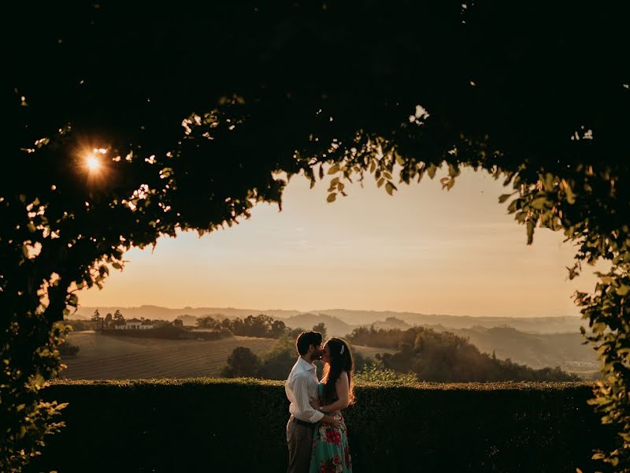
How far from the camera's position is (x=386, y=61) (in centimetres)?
251

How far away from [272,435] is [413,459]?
9.82 ft

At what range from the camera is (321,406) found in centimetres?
649

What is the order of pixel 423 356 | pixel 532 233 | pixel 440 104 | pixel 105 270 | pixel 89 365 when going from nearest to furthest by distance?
pixel 440 104
pixel 532 233
pixel 105 270
pixel 89 365
pixel 423 356

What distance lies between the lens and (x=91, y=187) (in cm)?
441

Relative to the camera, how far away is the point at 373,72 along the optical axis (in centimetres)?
256

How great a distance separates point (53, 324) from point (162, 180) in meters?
1.79

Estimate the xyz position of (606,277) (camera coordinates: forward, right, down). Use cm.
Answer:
(427, 249, 35)

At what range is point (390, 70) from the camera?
251 cm

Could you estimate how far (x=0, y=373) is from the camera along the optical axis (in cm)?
457

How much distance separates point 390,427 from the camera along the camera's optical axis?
10.7 m

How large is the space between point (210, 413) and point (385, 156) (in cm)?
790

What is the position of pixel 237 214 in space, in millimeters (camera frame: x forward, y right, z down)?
(6332, -970, -282)

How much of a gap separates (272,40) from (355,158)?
3.13 meters

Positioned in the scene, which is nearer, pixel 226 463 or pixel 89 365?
pixel 226 463

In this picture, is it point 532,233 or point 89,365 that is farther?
point 89,365

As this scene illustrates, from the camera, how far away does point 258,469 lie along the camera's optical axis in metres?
10.6

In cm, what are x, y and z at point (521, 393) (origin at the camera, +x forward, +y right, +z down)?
(1043, 430, 327)

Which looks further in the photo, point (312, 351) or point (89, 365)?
point (89, 365)

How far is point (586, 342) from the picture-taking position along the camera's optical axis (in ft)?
15.4

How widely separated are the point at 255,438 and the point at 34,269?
25.3 feet

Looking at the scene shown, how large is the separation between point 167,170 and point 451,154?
3045mm

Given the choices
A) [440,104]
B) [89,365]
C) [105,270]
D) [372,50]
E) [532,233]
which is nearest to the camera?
[372,50]
